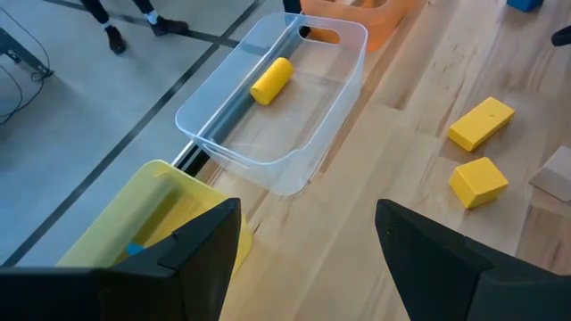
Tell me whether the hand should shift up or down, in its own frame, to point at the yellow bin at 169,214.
down
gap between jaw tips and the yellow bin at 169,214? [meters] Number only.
0.264
